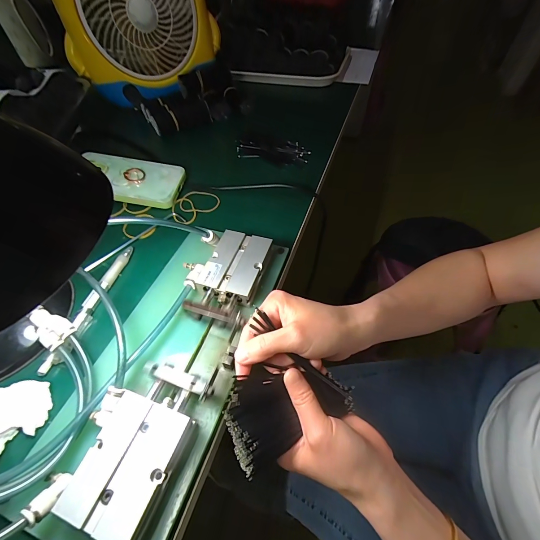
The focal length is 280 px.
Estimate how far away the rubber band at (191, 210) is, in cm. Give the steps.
Opposite edges: (172, 218), (215, 193)
True size: about 6.7 cm
Size in pixels = sqrt((215 - 172)^2 + (218 - 193)^2) = 50 px
Depth = focal length * true size / size in pixels = 280 * 6.7 / 50 = 37.5 cm
